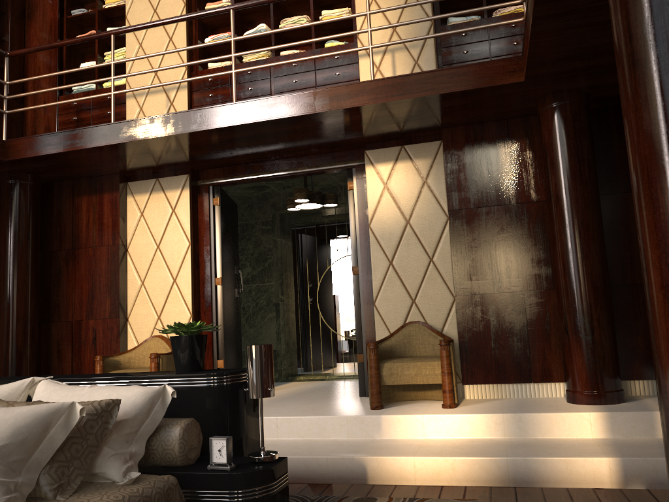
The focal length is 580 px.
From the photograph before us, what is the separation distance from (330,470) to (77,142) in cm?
296

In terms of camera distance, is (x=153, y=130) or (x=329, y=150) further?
(x=329, y=150)

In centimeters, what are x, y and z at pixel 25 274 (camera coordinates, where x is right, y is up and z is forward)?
(-249, -19, 468)

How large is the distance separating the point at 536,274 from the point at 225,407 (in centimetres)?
254

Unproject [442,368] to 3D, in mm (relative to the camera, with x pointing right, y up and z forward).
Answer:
(676, -737, 3620)

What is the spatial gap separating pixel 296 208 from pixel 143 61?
6.18 ft

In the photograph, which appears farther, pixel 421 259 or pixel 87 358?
pixel 87 358

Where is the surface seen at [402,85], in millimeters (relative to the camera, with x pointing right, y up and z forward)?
(427, 1041, 3655)

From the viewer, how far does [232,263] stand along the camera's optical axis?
5276 millimetres

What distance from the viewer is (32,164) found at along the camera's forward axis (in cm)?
454

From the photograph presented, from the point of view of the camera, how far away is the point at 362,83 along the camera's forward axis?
12.2ft

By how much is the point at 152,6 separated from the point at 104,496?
15.3ft

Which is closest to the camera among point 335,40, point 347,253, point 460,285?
point 460,285

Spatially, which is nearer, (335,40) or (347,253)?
(335,40)

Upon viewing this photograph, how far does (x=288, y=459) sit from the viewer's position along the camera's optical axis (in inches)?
122

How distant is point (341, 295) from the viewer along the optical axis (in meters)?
6.34

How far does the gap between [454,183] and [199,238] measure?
85.1 inches

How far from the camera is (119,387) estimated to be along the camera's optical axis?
2003 mm

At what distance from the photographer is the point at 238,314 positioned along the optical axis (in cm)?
545

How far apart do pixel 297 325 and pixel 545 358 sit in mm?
3165

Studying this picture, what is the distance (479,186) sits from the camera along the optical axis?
4.09 m

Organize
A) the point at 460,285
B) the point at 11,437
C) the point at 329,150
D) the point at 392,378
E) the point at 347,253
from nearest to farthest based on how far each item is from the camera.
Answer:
the point at 11,437 → the point at 392,378 → the point at 460,285 → the point at 329,150 → the point at 347,253

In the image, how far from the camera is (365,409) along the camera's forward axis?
373 cm
